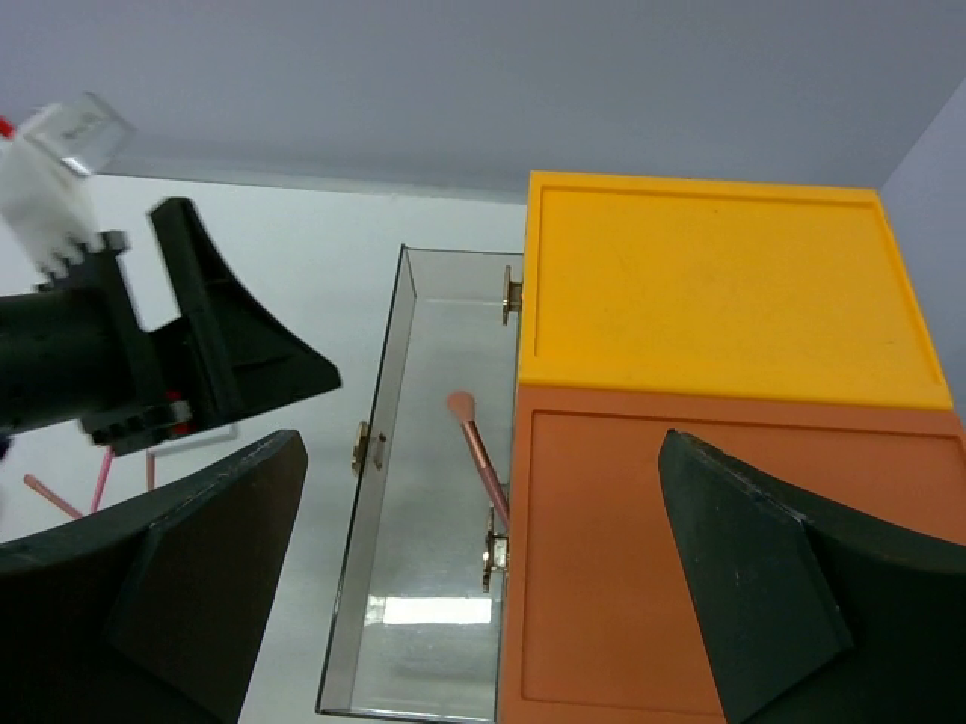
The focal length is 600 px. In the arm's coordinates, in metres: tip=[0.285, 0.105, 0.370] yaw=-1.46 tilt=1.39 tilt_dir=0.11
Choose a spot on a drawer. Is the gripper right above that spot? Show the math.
Drawer: at (432, 604)
Going straight down, the gripper lands at: (481, 627)
Error right in the picture ≈ -0.040 m
Error up in the picture ≈ 0.017 m
Picture right, in the arm's axes = (cos(yaw), sin(yaw)) = (cos(-1.46), sin(-1.46)) = (0.111, -0.994)
Picture up, in the arm's axes = (-sin(yaw), cos(yaw)) = (0.994, 0.111)
Move = error right × picture right + error up × picture up = -0.040 × (0.111, -0.994) + 0.017 × (0.994, 0.111) = (0.012, 0.042) m
Target = tip + move = (0.285, 0.105) + (0.012, 0.042) = (0.297, 0.147) m
Length of the move = √(0.012² + 0.042²) = 0.044 m
Lined up (within 0.02 m)? 0.044 ≥ 0.02, so no
